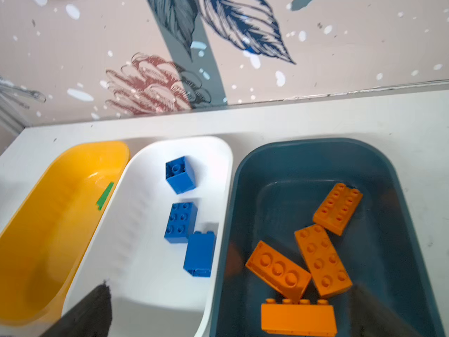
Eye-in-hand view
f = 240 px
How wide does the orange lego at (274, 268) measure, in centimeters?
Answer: 3.2
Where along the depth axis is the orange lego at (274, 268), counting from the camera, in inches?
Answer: 10.2
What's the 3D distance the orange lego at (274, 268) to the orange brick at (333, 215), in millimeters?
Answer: 84
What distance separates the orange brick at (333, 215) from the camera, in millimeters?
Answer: 261
